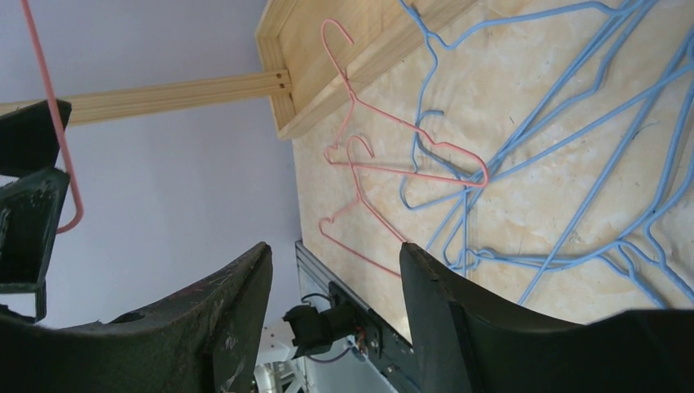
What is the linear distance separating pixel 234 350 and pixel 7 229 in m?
0.202

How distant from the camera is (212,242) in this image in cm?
85.1

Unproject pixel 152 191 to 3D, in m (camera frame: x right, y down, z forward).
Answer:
(-0.420, -0.015, 0.760)

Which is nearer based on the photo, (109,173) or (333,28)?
(333,28)

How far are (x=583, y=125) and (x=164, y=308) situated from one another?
1.015ft

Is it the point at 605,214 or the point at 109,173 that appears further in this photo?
the point at 109,173

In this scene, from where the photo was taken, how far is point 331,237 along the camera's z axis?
2.464ft

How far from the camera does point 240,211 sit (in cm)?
86.5

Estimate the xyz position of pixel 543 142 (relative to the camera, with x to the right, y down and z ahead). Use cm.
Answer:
(17.0, -4.9, 30.6)

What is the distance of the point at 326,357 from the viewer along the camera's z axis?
3.000 feet

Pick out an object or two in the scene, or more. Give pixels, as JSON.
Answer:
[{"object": "pink hangers", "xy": [368, 163]}, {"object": "blue hangers", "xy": [579, 131]}]

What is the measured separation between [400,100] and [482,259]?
223mm

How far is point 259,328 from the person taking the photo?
0.126 meters

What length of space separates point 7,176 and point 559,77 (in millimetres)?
440

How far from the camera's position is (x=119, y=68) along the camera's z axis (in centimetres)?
67.7

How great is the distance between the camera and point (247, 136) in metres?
0.829

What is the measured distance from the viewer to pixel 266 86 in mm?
733

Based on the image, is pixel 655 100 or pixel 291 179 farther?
pixel 291 179
